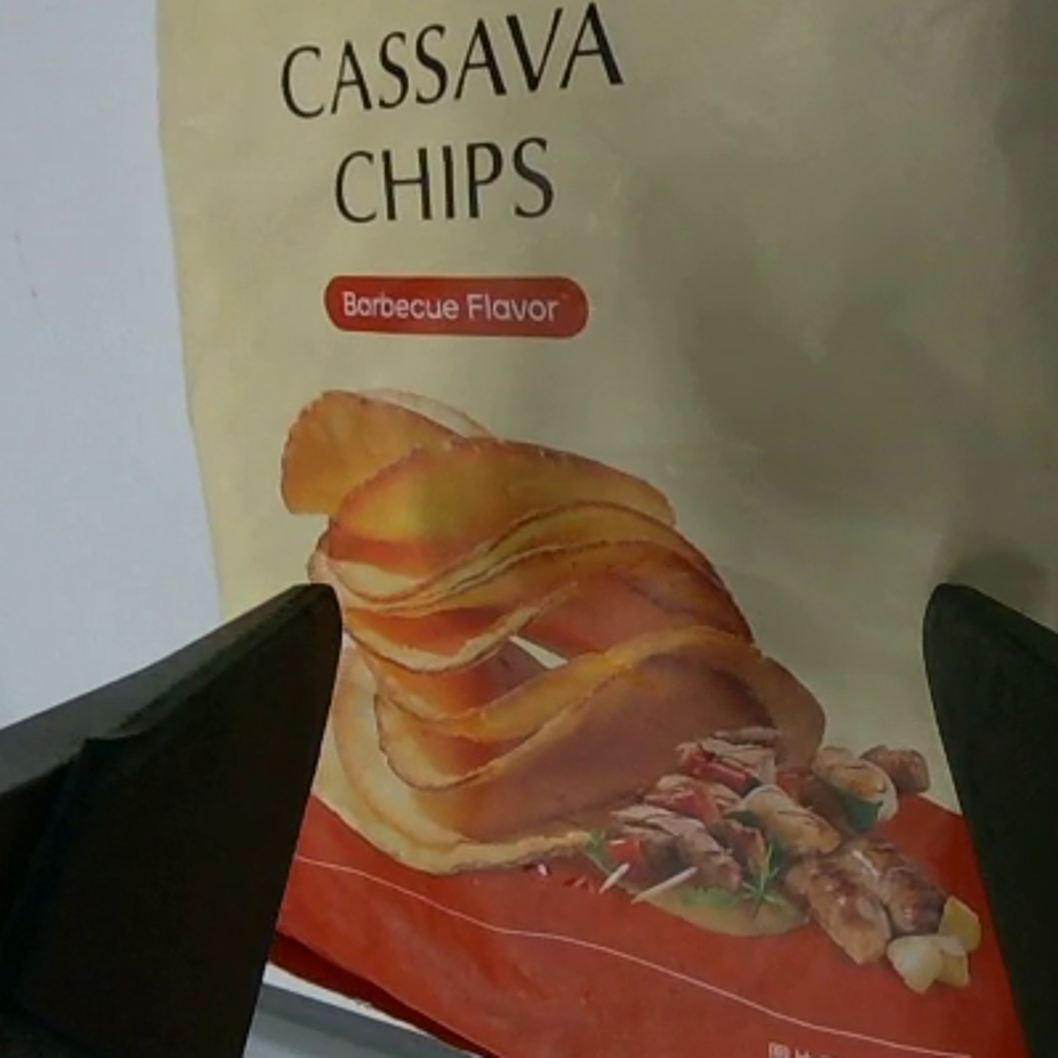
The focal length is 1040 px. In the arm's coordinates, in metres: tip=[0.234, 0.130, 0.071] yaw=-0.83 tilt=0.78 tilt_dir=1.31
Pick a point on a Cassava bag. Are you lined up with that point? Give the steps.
Cassava bag: pixel (624, 165)
Spot straight below the gripper: (672, 575)
Offset right in the image ≈ -0.003 m
Offset up in the image ≈ 0.061 m
Image right, in the arm's axes = (cos(yaw), sin(yaw)) = (cos(-0.83), sin(-0.83)) = (0.675, -0.738)
Image up, in the arm's axes = (-sin(yaw), cos(yaw)) = (0.738, 0.675)
Move = offset right · image right + offset up · image up = -0.003 · (0.675, -0.738) + 0.061 · (0.738, 0.675) = (0.043, 0.043) m
Target = tip + move = (0.234, 0.130) + (0.043, 0.043) = (0.277, 0.173) m
Length of the move = √(0.043² + 0.043²) = 0.061 m
Lined up (within 0.02 m)? 0.061 ≥ 0.02, so no
